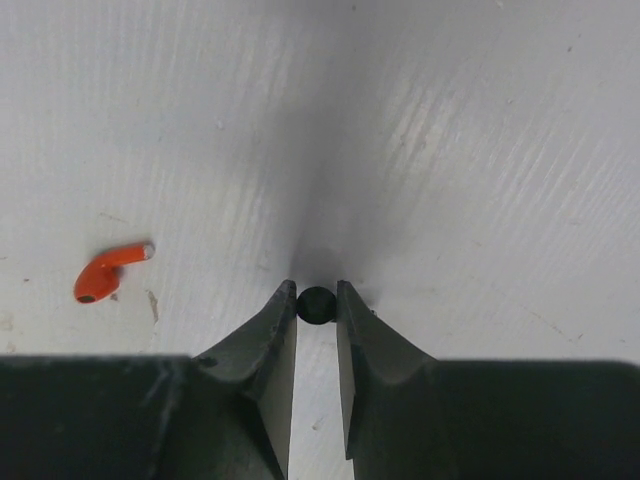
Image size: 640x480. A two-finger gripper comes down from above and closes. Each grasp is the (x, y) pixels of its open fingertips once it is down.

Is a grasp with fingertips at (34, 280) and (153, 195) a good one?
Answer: No

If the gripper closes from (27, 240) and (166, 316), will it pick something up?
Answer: Yes

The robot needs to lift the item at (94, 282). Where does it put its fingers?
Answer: [[50, 233], [151, 311]]

